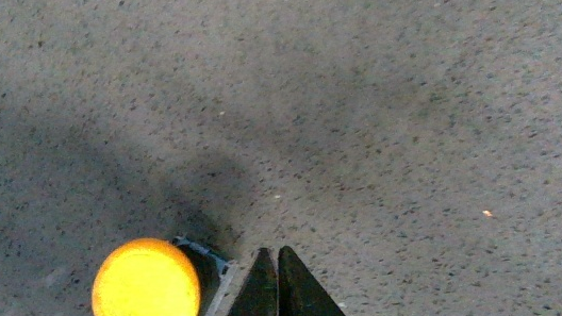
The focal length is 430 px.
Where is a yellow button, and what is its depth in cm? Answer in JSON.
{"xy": [146, 287], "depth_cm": 13.0}
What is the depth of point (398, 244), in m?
0.193
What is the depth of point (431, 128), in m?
0.201
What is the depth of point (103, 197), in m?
0.219
